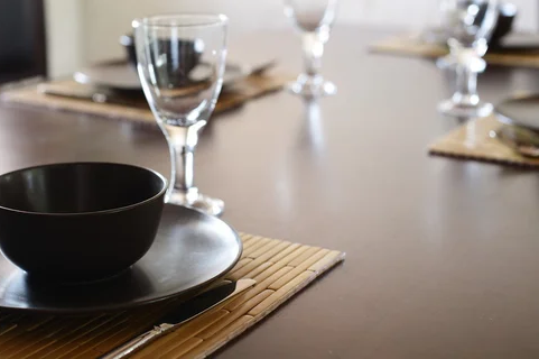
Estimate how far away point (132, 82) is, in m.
1.407
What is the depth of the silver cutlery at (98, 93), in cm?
133.0
